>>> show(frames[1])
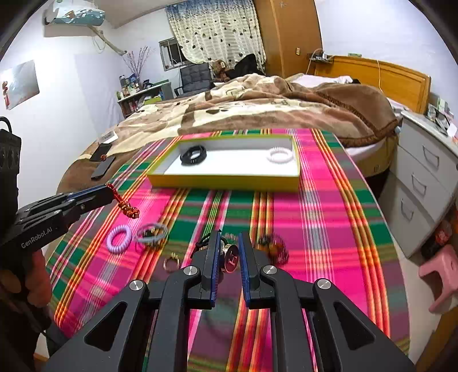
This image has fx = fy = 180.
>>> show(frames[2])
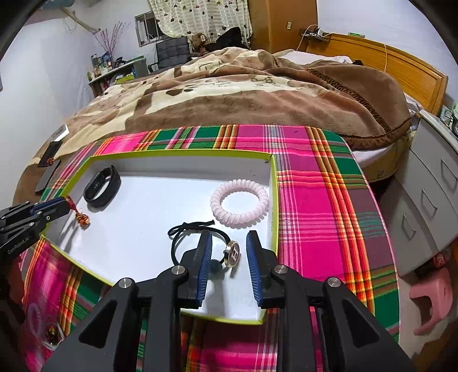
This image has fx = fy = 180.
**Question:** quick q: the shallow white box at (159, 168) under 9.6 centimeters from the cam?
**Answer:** nope

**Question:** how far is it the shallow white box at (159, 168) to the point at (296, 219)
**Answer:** ~16.9 centimeters

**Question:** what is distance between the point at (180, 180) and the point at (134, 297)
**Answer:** ~15.6 centimeters

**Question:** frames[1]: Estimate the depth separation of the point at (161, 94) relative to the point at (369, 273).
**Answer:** ~196.5 centimeters

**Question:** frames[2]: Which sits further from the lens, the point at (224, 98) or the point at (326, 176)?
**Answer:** the point at (224, 98)

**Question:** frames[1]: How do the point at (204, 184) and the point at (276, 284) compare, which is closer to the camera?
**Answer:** the point at (276, 284)

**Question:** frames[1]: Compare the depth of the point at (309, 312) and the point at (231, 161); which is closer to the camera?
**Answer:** the point at (309, 312)

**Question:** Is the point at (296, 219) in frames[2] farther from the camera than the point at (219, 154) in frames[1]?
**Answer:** nope

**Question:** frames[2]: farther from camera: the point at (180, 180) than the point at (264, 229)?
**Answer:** yep

